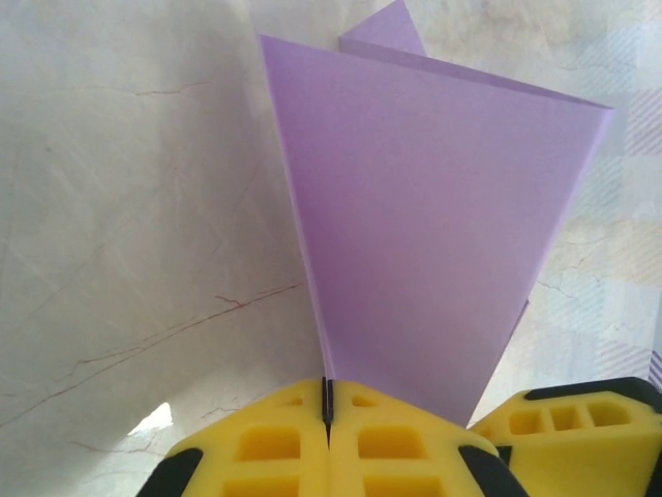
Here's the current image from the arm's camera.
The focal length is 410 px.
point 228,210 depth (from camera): 0.10 m
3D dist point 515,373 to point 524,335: 0.02 m
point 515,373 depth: 0.23 m
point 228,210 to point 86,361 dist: 0.05 m
